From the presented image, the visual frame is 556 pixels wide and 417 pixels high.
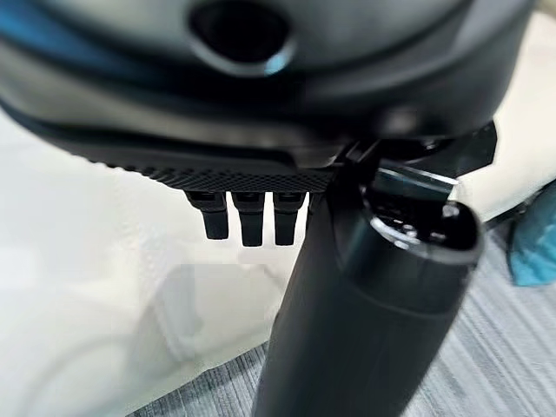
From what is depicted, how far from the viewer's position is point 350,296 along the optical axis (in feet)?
0.200

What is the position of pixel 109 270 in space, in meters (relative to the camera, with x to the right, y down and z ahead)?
(-0.130, 0.037, 0.189)

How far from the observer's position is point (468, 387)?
0.584 m

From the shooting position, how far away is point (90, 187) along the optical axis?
0.657ft

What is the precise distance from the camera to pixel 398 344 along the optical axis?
62 mm

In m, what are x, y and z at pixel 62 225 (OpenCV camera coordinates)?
(-0.162, 0.005, 0.187)

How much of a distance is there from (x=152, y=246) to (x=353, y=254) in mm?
185

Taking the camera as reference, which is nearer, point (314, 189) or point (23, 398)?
point (314, 189)

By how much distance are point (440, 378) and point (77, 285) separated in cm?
69.8

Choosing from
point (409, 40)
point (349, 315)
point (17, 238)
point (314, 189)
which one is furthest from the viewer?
point (17, 238)

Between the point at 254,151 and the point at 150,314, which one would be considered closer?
the point at 254,151

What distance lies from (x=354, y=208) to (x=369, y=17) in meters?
0.035

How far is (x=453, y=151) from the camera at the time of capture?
63 millimetres

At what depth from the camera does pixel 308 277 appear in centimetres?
7.2

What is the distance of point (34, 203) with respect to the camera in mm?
190

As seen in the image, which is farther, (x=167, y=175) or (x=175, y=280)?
(x=175, y=280)

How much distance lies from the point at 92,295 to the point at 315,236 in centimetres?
19.5

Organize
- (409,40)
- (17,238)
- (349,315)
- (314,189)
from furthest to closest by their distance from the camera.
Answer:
(17,238) > (314,189) > (349,315) > (409,40)

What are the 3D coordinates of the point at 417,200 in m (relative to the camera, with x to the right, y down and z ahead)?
(0.031, -0.005, 0.064)

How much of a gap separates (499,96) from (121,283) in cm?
23.2

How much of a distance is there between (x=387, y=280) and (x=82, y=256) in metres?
0.210

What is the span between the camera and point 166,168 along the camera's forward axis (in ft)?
0.216

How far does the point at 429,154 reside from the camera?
0.209 ft
